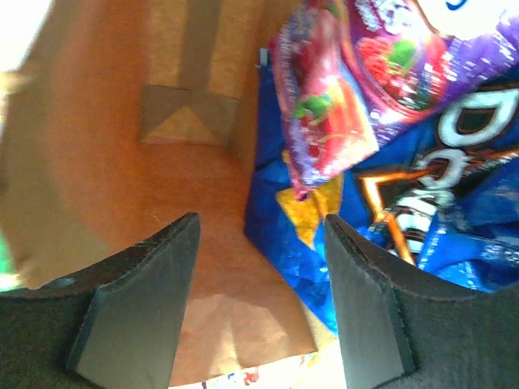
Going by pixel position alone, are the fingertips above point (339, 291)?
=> Yes.
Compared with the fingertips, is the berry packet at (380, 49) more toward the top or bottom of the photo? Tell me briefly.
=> The berry packet at (380, 49) is nearer the top of the photo than the fingertips.
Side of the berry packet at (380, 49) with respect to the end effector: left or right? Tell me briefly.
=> Going by the photo, right.
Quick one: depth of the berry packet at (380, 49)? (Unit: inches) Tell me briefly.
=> Somewhere near 6.3 inches.
